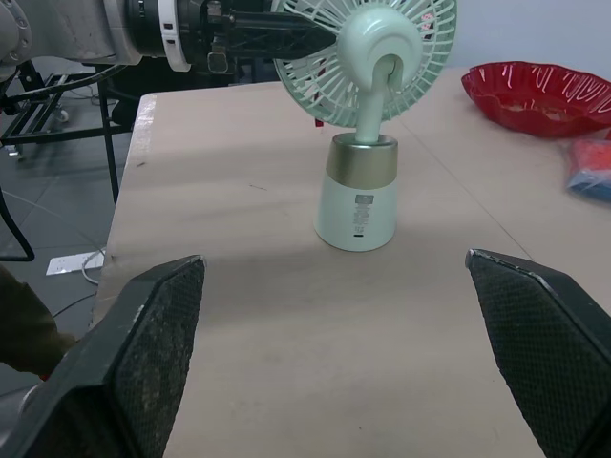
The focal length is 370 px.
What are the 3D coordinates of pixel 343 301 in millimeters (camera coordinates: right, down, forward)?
(29, 59, 300)

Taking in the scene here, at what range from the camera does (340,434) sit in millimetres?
224

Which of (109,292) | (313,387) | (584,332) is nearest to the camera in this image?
(584,332)

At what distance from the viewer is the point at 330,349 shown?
0.879ft

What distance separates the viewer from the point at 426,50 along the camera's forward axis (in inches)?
10.93

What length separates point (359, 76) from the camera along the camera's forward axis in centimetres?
25.3

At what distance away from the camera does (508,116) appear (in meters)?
0.50

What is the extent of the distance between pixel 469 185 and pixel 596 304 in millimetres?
384

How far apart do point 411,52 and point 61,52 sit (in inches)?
9.40

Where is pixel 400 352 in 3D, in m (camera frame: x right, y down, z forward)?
(0.067, 0.088, 0.266)

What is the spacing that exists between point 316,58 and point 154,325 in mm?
249

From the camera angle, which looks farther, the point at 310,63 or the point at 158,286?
the point at 310,63

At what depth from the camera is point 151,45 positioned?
25.4cm

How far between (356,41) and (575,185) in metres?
0.31

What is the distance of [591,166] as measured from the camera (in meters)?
0.39

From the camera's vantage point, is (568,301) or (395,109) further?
(395,109)

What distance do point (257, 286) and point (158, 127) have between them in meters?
0.34

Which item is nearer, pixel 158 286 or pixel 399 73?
pixel 158 286

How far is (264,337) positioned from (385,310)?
3.77 inches

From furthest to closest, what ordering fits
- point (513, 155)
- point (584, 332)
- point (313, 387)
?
point (513, 155) > point (313, 387) > point (584, 332)

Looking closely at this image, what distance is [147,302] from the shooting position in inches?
2.75

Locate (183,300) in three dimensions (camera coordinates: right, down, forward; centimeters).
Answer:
(-2.8, 1.6, 8.5)

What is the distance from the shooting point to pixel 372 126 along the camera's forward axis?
0.959 ft
